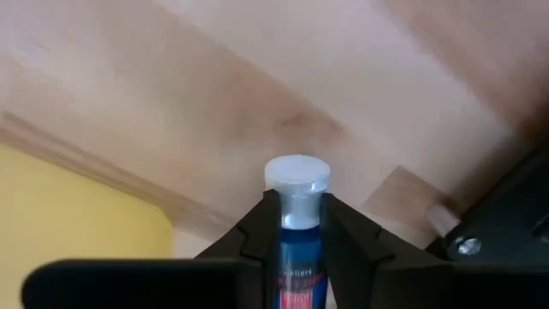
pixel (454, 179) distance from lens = 15 centimetres
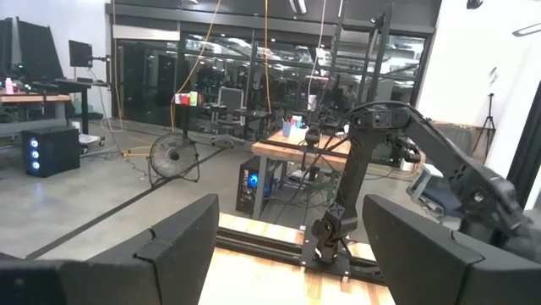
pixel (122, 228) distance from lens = 227 centimetres
